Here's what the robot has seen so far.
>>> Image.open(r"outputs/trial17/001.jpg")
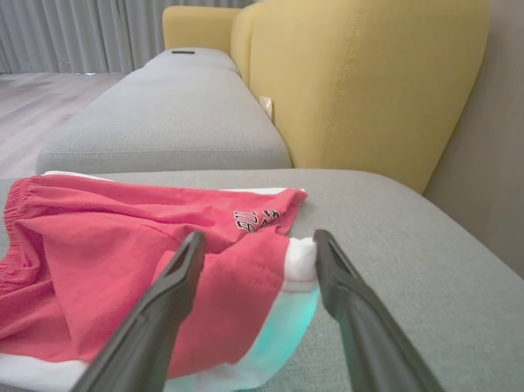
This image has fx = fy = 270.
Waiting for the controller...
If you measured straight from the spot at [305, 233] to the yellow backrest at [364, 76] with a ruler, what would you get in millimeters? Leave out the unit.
347
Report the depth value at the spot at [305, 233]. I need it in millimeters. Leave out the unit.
285
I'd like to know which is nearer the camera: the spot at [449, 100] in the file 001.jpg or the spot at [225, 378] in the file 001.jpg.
spot at [225, 378] in the file 001.jpg
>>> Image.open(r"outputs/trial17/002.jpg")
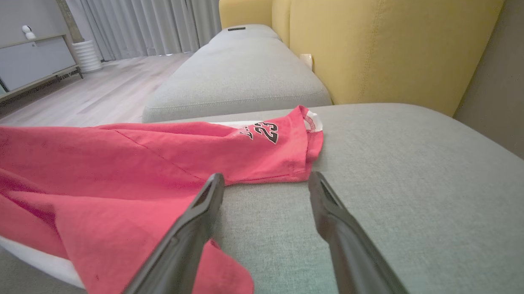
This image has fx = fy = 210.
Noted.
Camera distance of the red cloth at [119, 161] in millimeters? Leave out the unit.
198
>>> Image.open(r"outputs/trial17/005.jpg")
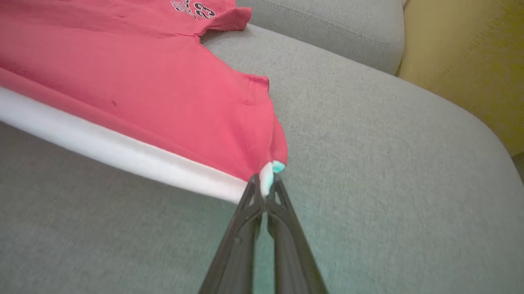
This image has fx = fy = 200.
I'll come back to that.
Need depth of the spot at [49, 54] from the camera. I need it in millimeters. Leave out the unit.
154
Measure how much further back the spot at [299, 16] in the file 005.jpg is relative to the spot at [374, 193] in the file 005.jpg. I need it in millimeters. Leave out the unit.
221
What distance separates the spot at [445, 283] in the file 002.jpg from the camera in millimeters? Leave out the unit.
135
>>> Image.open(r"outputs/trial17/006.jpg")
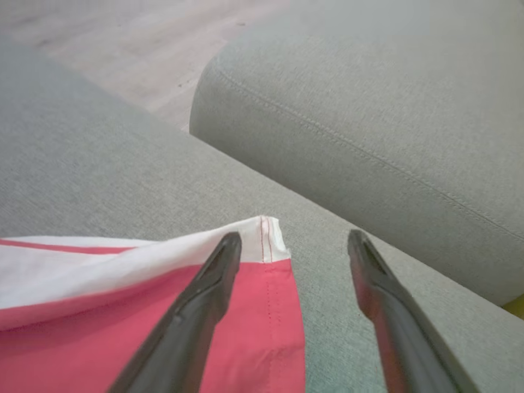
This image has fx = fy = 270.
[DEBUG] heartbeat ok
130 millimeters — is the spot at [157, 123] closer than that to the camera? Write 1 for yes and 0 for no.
0
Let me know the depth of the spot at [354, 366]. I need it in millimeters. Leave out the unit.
143
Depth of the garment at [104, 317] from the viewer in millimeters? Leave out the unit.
128
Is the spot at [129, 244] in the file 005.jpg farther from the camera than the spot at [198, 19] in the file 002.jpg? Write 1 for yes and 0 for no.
0
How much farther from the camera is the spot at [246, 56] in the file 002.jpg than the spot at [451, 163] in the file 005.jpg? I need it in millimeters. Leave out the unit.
631
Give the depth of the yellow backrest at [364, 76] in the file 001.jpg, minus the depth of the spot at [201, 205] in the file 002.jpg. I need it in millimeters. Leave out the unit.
404
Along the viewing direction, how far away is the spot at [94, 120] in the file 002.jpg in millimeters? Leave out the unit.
1392
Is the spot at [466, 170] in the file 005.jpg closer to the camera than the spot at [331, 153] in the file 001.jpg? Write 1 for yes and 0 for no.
1
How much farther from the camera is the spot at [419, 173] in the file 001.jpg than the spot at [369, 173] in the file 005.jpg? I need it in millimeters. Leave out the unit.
435
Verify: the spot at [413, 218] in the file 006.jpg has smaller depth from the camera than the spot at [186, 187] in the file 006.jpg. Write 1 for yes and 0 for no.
0
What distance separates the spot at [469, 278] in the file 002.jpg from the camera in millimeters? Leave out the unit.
136
